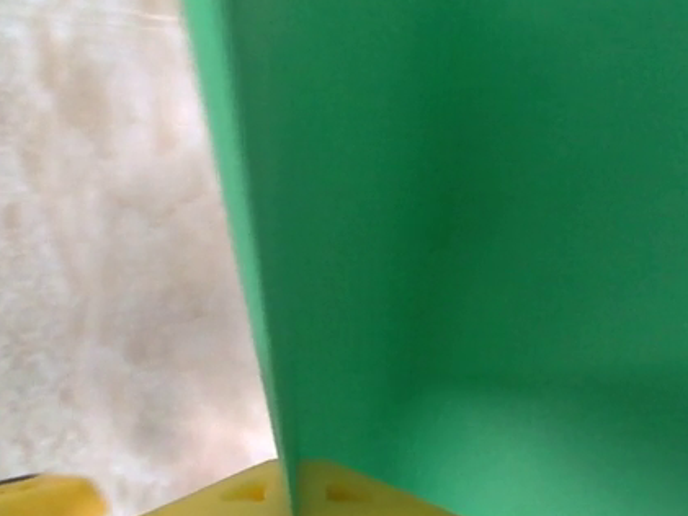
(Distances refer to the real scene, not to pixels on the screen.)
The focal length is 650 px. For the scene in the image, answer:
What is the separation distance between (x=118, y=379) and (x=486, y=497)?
0.728 ft

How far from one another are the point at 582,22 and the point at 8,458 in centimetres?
54.9

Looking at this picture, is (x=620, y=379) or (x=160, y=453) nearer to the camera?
(x=620, y=379)

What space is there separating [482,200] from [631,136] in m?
0.029

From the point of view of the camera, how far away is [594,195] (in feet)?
0.387

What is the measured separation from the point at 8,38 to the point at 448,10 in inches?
14.40

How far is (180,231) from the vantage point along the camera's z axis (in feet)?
0.810

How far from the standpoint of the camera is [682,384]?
11.5 cm

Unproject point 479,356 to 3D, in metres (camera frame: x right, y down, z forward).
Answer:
(0.028, 0.021, 0.136)

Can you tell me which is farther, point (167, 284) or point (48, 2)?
point (48, 2)

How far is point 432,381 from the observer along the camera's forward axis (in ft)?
0.467

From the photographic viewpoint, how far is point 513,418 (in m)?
0.135

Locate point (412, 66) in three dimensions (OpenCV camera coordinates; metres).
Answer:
(0.013, -0.038, 0.128)

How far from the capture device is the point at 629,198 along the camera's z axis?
115 millimetres

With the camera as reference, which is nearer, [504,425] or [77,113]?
[504,425]

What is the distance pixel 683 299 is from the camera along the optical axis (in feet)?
0.369

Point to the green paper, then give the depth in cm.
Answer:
[509,178], 12.7 cm

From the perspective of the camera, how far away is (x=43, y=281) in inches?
15.30
